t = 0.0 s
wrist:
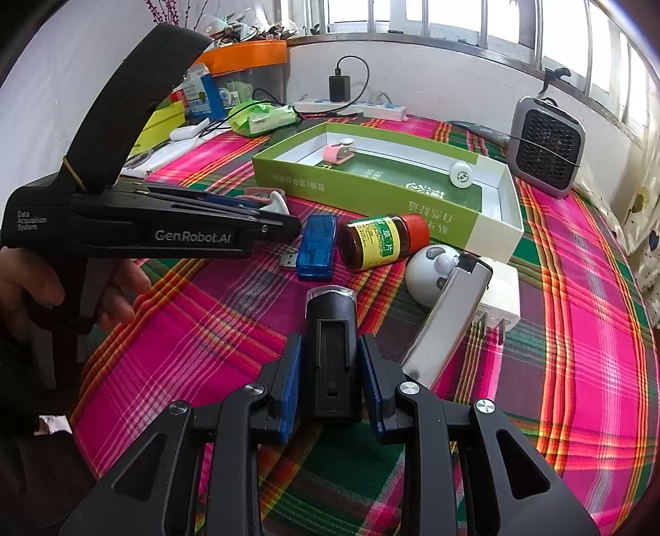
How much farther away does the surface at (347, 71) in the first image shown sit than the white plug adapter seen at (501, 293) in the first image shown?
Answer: The depth of the surface at (347, 71) in the first image shown minus the depth of the white plug adapter seen at (501, 293) in the first image shown comes out to 14.9 inches.
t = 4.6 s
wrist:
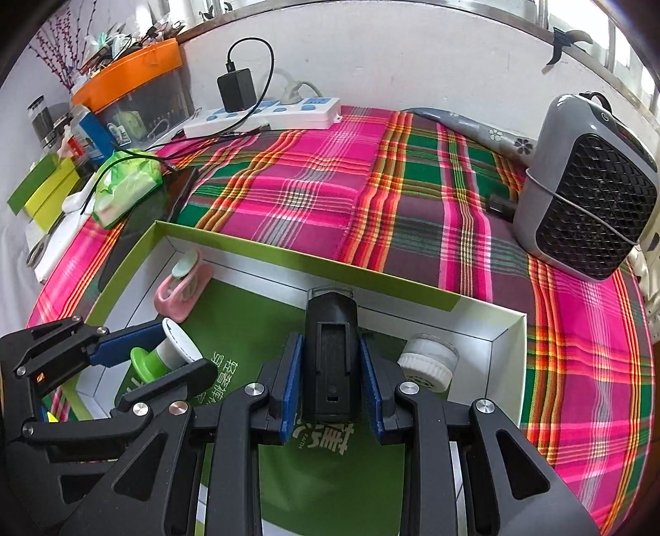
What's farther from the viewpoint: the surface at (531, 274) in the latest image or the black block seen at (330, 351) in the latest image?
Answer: Comparing the surface at (531, 274) in the latest image with the black block seen at (330, 351) in the latest image, the object at greater depth is the surface at (531, 274) in the latest image.
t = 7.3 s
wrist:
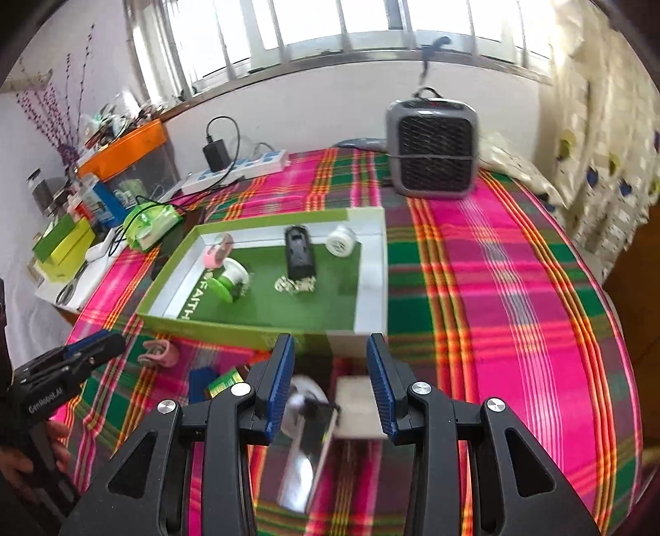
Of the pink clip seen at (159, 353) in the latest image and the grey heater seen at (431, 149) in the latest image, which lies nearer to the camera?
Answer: Looking at the pink clip seen at (159, 353) in the latest image and the grey heater seen at (431, 149) in the latest image, what sits nearer the lens is the pink clip.
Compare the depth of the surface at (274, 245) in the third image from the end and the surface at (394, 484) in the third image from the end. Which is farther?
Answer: Between the surface at (274, 245) in the third image from the end and the surface at (394, 484) in the third image from the end, the object deeper in the scene is the surface at (274, 245) in the third image from the end.
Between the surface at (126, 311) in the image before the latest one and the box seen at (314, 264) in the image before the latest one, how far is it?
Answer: A straight line from the box seen at (314, 264) in the image before the latest one to the surface at (126, 311) in the image before the latest one would be 5.7 inches long.
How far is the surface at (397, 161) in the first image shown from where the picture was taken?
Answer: The z-distance from the camera to the surface at (397, 161) in the first image shown is 10.9 inches.
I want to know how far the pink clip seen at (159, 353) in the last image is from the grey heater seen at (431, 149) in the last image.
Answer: Between the pink clip seen at (159, 353) in the last image and the grey heater seen at (431, 149) in the last image, the distance is 14.3 inches.
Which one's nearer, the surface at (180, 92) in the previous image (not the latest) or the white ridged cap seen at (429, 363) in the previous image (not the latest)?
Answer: Weighing the surface at (180, 92) in the previous image (not the latest) against the white ridged cap seen at (429, 363) in the previous image (not the latest) for camera distance, the nearer is the white ridged cap seen at (429, 363) in the previous image (not the latest).
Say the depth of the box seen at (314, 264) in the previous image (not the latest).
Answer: The box seen at (314, 264) in the previous image (not the latest) is at a depth of 4.9 inches.
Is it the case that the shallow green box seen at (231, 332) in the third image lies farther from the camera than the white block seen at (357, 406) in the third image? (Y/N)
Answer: Y.
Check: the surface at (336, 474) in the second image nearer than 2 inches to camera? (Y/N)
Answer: N.
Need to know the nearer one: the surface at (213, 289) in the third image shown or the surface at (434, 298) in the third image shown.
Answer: The nearer to the camera, of the surface at (213, 289) in the third image shown and the surface at (434, 298) in the third image shown, is the surface at (434, 298) in the third image shown.
